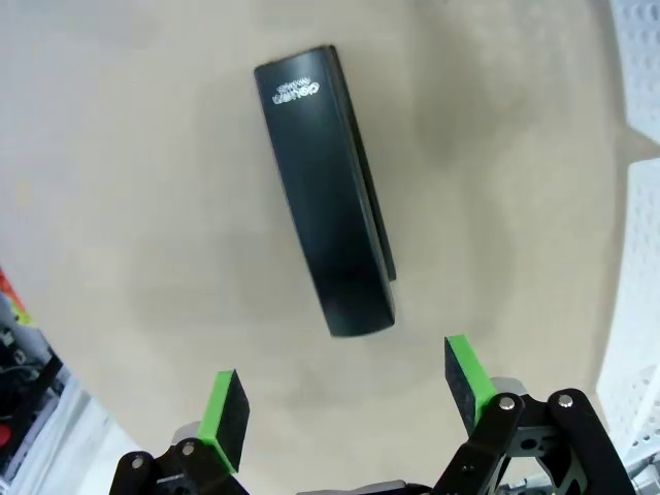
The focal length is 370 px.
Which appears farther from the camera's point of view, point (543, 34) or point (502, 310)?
point (502, 310)

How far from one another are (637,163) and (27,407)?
2003 mm

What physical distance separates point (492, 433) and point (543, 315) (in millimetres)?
159

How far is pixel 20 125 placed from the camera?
6.44 inches

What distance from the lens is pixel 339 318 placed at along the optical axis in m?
0.15

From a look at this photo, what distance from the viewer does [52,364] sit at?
137.7 centimetres

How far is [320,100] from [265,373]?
18.4cm

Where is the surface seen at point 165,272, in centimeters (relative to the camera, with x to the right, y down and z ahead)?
(-9.8, 1.1, 20.7)

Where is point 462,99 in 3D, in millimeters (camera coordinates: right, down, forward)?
(59, -69, 151)

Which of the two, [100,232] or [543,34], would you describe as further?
[100,232]

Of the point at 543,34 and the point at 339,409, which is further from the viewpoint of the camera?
the point at 339,409

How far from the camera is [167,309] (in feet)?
0.72

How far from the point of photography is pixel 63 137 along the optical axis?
0.551ft

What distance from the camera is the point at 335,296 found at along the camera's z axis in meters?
0.14

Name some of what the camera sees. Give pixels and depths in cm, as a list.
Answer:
- stapler (324, 190): 13.0 cm

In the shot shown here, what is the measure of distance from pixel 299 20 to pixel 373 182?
0.08 metres

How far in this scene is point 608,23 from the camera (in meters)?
0.12

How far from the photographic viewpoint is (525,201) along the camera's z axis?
0.563ft
